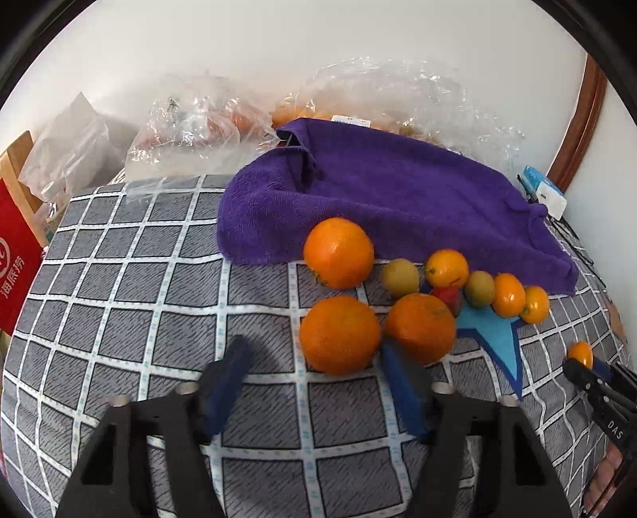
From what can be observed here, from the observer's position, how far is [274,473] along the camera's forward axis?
8.2cm

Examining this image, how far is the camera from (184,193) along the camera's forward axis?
18.9 cm

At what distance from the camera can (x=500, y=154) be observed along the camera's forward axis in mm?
343

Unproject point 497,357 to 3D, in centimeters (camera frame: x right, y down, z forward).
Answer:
(12.8, 5.8, 13.0)

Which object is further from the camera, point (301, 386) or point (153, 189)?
point (153, 189)

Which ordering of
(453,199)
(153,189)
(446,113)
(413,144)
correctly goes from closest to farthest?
1. (153,189)
2. (453,199)
3. (413,144)
4. (446,113)

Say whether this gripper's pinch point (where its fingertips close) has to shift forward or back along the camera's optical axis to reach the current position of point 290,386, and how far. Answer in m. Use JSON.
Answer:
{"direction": "back", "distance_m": 0.019}

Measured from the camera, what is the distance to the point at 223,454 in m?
0.08

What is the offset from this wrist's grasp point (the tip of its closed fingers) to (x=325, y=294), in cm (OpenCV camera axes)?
(0.6, -2.3, 2.0)

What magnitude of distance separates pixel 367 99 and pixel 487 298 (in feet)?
1.15

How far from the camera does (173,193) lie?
0.19 meters

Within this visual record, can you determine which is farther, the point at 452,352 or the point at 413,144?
the point at 413,144

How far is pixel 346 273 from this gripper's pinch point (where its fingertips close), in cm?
4.0

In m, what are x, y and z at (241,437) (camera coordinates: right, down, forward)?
(-0.034, 0.074, 0.091)

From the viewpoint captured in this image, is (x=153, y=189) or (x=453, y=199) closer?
(x=153, y=189)

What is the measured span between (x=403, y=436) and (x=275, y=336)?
0.09 m

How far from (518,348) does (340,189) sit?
0.688ft

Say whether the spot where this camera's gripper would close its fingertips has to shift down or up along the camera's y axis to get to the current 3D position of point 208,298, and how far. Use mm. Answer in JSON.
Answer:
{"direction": "up", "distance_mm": 21}

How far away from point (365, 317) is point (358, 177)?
6.98 inches

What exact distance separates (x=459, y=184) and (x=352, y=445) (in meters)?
0.33

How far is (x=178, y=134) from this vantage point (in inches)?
8.35

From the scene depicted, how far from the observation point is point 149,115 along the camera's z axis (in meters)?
0.20

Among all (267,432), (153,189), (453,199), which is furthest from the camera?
(453,199)

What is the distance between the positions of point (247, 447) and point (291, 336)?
63 mm

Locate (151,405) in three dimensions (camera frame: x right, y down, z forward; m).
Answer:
(-0.058, 0.045, 0.063)

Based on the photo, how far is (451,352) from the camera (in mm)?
132

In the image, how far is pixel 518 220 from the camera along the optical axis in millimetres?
244
